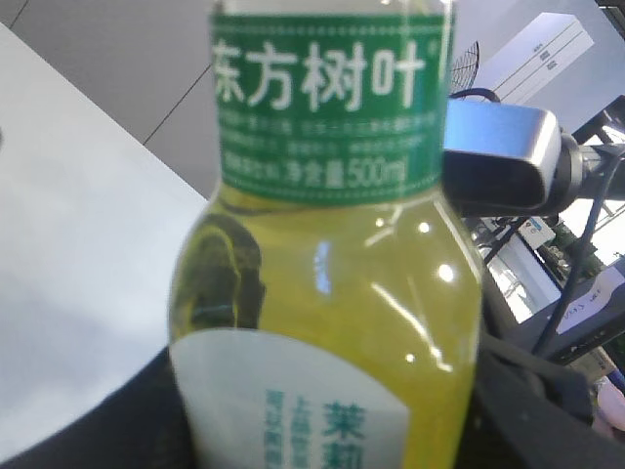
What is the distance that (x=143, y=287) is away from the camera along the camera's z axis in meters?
0.50

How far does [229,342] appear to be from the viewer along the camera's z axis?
6.8 cm

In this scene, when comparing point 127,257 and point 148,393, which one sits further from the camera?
point 127,257

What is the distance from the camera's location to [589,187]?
28.7 centimetres

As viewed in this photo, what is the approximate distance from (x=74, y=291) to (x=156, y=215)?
0.18 m

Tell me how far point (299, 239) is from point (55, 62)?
1238mm

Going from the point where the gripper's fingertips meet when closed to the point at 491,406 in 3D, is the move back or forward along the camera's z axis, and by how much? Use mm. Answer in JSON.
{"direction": "back", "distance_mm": 43}

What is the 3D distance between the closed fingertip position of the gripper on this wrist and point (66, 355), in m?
0.34

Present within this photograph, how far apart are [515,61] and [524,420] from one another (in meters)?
2.85

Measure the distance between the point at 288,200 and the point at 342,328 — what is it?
20 mm

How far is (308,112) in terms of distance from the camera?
0.07m

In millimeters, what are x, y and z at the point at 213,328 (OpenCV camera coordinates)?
(-15, 16, 71)

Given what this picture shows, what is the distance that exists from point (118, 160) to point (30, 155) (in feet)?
0.40

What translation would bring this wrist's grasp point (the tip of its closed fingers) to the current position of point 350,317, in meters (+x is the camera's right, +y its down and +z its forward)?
(0.003, -0.018, -0.054)

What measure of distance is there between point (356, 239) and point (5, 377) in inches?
14.33

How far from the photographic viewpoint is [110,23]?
3.493ft

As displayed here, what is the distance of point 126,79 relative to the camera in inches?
44.30

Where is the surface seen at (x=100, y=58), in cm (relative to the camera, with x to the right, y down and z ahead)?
(-48.3, -36.4, 109.9)

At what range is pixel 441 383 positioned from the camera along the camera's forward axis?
71mm

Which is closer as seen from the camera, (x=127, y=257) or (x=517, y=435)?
(x=517, y=435)

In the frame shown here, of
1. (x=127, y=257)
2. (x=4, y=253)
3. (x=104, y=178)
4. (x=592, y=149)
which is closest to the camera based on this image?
(x=592, y=149)

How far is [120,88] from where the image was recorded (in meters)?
1.13

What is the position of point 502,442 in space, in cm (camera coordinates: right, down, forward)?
(2.7, 3.2, 6.8)

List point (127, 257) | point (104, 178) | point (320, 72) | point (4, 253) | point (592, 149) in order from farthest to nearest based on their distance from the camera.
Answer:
1. point (104, 178)
2. point (127, 257)
3. point (4, 253)
4. point (592, 149)
5. point (320, 72)

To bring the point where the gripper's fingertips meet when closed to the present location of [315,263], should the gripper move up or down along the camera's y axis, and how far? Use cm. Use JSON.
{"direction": "up", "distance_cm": 2.5}

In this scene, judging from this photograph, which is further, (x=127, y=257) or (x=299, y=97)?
(x=127, y=257)

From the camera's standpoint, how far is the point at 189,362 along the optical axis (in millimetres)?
74
